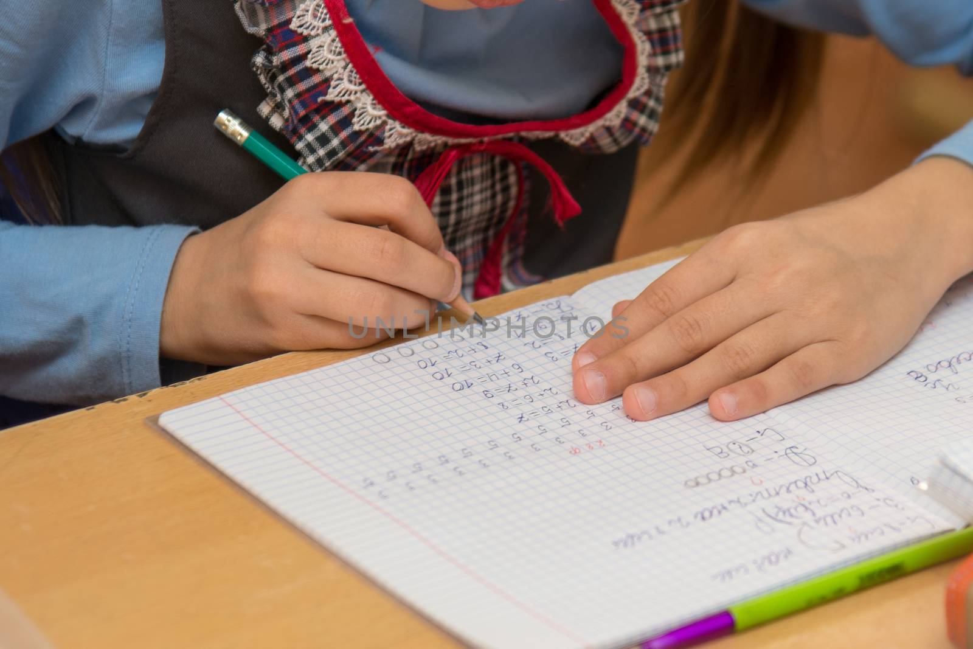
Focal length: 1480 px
Operator: I want to know how far the spot at pixel x=253, y=107 is from the camera.
Options: 53.1 centimetres | 113.5 centimetres
Robot: 53.1 centimetres
Operator: Compute the depth of the green pencil at x=291, y=172 in camera coordinates.
Options: 79.4 centimetres | 33.1 centimetres | 123.1 centimetres | 51.3 centimetres
Robot: 51.3 centimetres
Operator: What is the distance between the camera and the spot at pixel x=514, y=343?
Options: 47.7 centimetres | 25.1 centimetres
Robot: 47.7 centimetres
